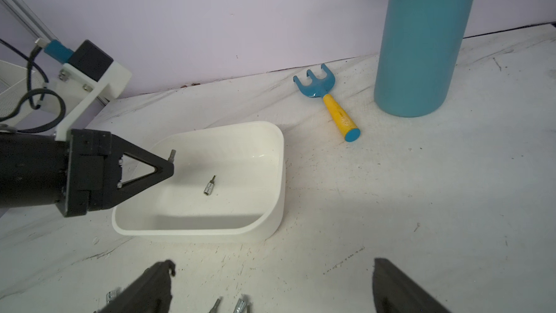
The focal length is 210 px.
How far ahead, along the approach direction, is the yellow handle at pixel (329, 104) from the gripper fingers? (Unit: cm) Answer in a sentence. The axial distance from the jaws to the yellow handle at pixel (329, 104) is 30.2 cm.
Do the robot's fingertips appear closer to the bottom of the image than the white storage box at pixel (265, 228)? Yes.
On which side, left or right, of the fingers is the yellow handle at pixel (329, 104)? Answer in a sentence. To center on the yellow handle at pixel (329, 104), the arm must translate right.
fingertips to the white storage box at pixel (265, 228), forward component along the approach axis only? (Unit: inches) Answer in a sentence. In the pointing direction, the distance still to close between the jaws and the white storage box at pixel (265, 228) is 4.5 in.
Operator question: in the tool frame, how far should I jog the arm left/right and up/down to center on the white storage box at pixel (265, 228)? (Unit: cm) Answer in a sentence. In the gripper's frame, pointing the fingers straight at the white storage box at pixel (265, 228) calls for a shift of 0.5 cm to the left and 9.1 cm down.
